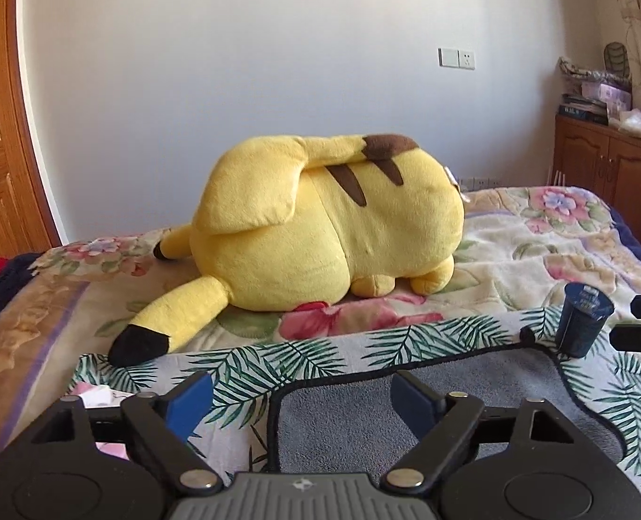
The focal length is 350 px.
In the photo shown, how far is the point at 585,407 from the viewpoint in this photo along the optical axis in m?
0.227

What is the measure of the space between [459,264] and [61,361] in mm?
592

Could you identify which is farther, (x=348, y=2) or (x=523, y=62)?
(x=523, y=62)

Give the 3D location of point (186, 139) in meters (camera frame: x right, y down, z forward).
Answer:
(-0.522, -0.489, 1.262)

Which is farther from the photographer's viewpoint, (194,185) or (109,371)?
(194,185)

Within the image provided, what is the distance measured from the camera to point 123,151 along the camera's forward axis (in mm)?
1242

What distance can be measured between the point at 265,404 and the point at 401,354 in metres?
0.142

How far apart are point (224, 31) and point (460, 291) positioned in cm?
122.9

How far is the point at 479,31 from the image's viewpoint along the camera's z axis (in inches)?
44.72

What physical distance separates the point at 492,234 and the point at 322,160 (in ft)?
1.261

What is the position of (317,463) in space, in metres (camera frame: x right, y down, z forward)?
(-0.001, 0.145, 0.220)

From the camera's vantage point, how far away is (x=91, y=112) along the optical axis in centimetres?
113.8

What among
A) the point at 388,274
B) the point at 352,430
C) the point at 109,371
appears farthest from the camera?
the point at 388,274

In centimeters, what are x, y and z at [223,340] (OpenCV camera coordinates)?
(-11.4, 9.3, 39.0)

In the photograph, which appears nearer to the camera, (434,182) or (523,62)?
(434,182)

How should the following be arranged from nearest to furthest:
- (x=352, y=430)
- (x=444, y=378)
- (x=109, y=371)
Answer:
(x=352, y=430)
(x=444, y=378)
(x=109, y=371)

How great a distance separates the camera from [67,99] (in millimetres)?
1088

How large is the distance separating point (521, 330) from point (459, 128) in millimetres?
1240

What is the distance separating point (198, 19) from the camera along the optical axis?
1040 mm

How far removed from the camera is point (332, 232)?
427 millimetres

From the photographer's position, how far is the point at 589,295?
0.297m

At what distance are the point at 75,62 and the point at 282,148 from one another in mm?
1348

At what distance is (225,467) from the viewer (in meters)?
0.228
